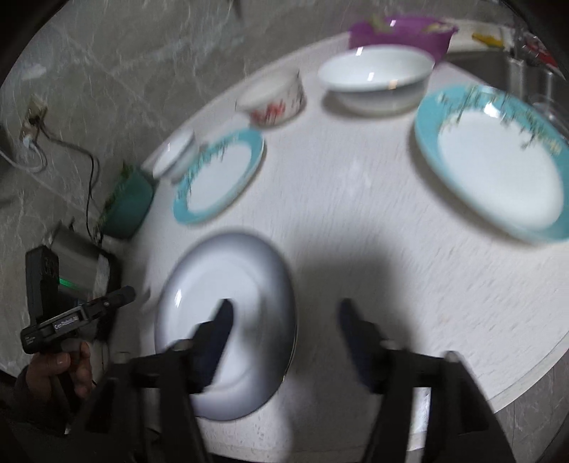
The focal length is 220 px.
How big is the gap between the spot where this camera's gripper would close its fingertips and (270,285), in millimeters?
59

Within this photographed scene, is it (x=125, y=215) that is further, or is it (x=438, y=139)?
(x=125, y=215)

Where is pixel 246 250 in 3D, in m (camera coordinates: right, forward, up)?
(-0.039, 0.217, -0.004)

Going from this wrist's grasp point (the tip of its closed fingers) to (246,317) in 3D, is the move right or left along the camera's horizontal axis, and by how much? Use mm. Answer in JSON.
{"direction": "left", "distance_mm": 36}

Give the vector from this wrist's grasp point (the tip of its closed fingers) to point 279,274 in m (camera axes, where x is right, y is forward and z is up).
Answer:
(-0.007, 0.058, 0.012)

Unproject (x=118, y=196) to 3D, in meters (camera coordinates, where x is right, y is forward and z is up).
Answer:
(-0.356, 0.353, 0.106)

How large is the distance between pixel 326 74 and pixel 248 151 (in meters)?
0.16

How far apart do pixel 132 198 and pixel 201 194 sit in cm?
22.1

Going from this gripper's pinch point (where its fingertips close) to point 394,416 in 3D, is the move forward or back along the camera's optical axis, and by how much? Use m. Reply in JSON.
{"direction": "back", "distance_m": 0.092}

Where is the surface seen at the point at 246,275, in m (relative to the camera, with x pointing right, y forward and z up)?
(-0.038, 0.204, -0.028)

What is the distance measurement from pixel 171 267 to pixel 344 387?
0.857 ft

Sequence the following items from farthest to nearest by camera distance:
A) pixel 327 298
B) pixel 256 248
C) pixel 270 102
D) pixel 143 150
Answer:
1. pixel 143 150
2. pixel 270 102
3. pixel 256 248
4. pixel 327 298

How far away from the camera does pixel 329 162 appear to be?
0.711 feet

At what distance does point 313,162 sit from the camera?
22.8 cm

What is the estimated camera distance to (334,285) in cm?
16.0

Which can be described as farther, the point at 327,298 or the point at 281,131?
the point at 281,131

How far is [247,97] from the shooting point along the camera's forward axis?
0.30 m

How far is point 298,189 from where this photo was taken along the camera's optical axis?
22.1 centimetres

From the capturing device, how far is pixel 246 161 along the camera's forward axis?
29.3cm

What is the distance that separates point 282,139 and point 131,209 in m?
0.36

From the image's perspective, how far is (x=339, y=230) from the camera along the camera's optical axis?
0.18 m

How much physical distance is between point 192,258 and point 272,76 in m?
0.32

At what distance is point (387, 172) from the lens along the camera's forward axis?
17.7 centimetres

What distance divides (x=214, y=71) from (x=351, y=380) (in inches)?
20.64

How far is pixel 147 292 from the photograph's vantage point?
0.29 m

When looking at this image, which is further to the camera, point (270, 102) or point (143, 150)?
point (143, 150)

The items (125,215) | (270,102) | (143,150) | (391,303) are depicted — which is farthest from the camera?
(143,150)
